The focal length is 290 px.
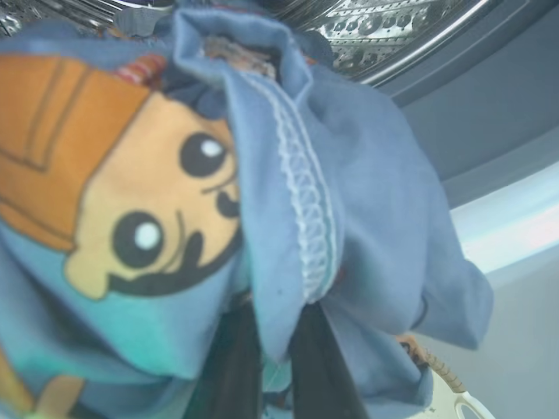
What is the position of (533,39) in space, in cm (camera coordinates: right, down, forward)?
(10.4, -7.0, 10.8)

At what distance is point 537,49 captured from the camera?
10.7 cm

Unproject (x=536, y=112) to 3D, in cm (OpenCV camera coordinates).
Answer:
(9.9, -3.7, 10.4)

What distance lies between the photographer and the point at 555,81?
10.0 cm

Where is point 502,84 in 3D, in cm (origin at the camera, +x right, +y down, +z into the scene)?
(9.4, -5.3, 11.5)

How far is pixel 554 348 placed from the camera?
16.38 inches

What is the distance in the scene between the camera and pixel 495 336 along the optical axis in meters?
0.416

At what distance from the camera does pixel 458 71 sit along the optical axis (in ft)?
0.431

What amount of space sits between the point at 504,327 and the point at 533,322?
5.7 cm

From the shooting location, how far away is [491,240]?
0.156 metres

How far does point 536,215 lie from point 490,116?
0.201 feet

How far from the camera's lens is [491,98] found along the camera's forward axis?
11.8 cm

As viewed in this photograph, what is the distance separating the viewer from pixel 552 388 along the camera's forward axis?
1.251ft

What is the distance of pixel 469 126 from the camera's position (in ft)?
0.400
